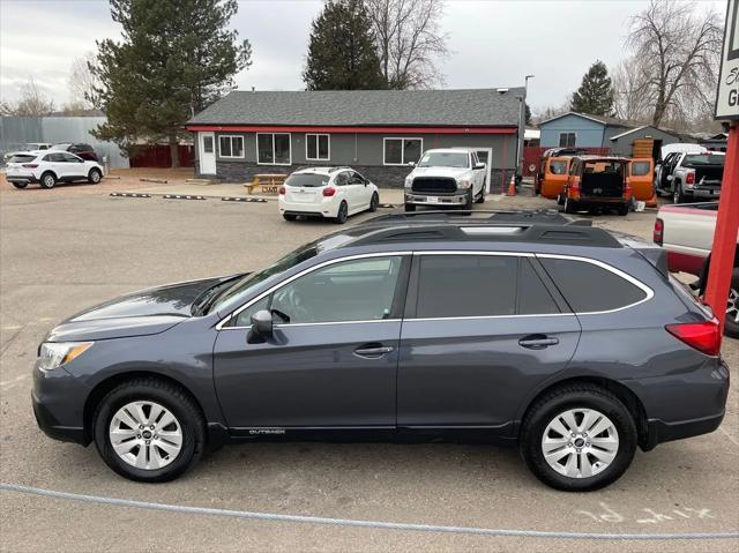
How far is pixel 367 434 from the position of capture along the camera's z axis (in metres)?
3.60

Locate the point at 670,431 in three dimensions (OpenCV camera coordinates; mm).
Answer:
(1805, 929, 3510)

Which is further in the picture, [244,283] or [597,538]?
[244,283]

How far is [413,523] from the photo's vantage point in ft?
10.8

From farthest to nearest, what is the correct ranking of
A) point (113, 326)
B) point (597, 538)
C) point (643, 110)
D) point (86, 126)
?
point (643, 110)
point (86, 126)
point (113, 326)
point (597, 538)

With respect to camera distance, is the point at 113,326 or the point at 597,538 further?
the point at 113,326

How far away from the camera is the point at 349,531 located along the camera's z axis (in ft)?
10.6

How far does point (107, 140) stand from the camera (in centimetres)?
3497

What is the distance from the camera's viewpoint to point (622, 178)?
17109 mm

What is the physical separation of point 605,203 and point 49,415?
16.6m

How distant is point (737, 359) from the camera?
5.88 meters

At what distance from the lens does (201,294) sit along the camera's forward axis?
4379 mm

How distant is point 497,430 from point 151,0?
115ft

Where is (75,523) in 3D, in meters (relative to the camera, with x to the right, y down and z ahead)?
(-1.66, 1.40, 3.31)

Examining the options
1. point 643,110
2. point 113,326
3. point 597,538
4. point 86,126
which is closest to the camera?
point 597,538

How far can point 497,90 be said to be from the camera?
97.3 ft

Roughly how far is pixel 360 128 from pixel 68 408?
25.5m

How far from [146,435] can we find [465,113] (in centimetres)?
2558

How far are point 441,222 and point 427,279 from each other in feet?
2.75

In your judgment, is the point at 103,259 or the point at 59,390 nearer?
the point at 59,390

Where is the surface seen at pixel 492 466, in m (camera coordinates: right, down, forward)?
(0.82, 1.28, 3.92)

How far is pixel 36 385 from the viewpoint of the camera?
146 inches

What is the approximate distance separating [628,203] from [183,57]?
25.6m
